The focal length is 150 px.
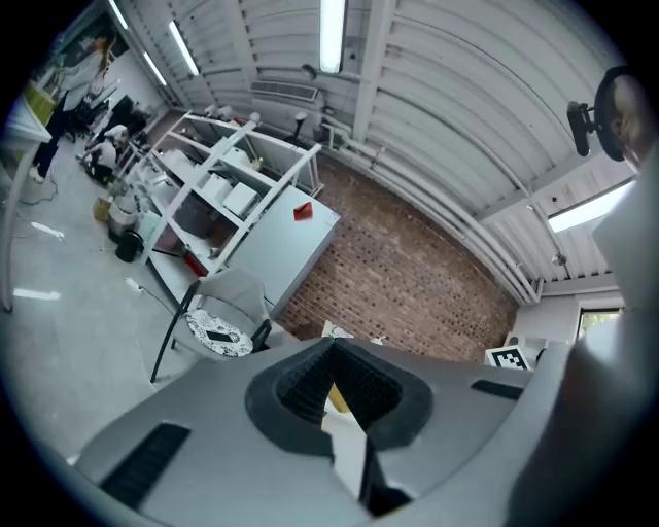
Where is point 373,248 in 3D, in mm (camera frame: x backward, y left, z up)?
(-1862, -512, 146)

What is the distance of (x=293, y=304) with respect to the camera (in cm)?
172.0

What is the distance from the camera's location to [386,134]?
5.370 feet

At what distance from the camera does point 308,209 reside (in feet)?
4.032

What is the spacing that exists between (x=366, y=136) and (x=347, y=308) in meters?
2.333

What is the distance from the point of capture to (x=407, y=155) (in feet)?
5.721

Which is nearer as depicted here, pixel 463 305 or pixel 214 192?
pixel 214 192

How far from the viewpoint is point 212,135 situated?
1.736m

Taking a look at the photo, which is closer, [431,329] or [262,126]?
[431,329]

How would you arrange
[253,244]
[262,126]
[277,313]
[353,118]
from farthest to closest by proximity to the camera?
[262,126]
[353,118]
[277,313]
[253,244]

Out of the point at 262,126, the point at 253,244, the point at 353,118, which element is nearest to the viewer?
the point at 253,244

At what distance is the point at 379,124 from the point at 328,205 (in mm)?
1272

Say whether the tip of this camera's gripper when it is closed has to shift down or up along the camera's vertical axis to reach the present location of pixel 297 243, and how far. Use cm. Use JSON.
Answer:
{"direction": "up", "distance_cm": 18.6}

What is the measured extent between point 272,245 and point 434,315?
6.693ft

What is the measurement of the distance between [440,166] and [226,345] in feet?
8.851

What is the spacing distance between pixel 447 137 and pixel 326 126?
143.8 cm

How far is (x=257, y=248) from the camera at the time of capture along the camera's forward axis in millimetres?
1169

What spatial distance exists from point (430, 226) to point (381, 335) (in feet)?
5.230

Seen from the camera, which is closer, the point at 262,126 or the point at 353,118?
the point at 353,118

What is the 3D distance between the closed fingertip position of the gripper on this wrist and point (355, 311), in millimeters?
1724

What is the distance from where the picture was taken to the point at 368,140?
6.215ft

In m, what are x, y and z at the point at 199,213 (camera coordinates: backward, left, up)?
(-1.315, 1.394, 0.496)

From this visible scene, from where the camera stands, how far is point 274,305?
1.110 meters

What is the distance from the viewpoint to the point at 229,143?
132.9 cm

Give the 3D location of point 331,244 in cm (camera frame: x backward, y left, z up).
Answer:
(-185.8, 0.5, 19.3)

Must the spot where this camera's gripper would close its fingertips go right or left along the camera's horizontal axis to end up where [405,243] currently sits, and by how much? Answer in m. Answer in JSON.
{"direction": "right", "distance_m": 0.940}

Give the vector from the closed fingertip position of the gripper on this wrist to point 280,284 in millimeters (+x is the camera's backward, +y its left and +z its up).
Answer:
(-1024, 391, -130)
